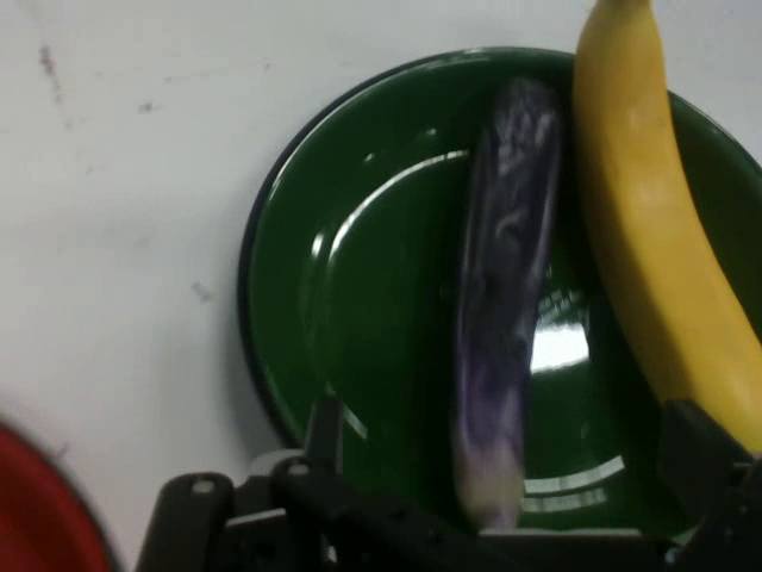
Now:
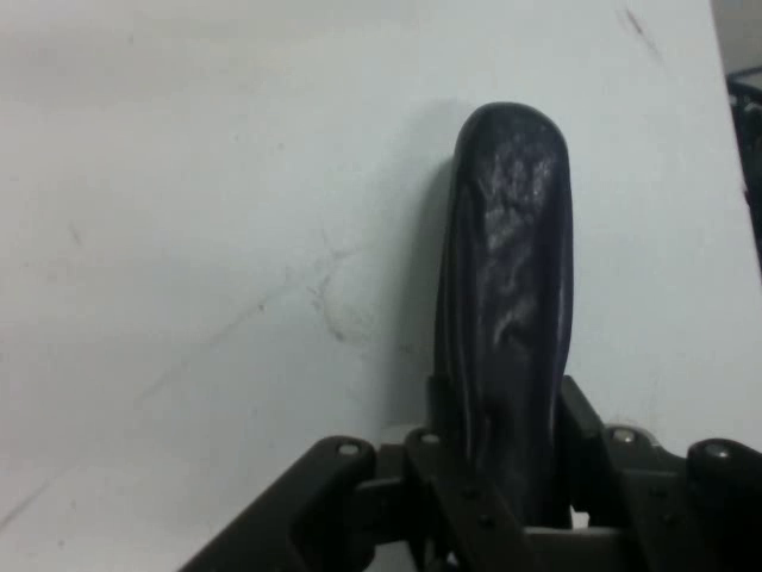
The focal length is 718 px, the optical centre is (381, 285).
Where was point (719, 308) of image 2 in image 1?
out of view
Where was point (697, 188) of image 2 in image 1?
out of view
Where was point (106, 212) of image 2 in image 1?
out of view
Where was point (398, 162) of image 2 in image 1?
out of view
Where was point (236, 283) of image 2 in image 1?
out of view
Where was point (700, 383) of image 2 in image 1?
out of view
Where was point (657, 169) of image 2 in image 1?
out of view
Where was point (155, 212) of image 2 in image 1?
out of view
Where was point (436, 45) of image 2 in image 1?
out of view
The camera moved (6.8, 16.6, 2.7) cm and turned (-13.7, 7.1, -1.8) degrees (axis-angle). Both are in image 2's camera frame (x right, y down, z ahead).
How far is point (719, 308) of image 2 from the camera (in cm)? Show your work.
In image 1: out of view, so can't triangulate
Estimated depth ~ 24.2 cm
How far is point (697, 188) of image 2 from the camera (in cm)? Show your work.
In image 1: out of view, so can't triangulate
Estimated depth ~ 25.0 cm
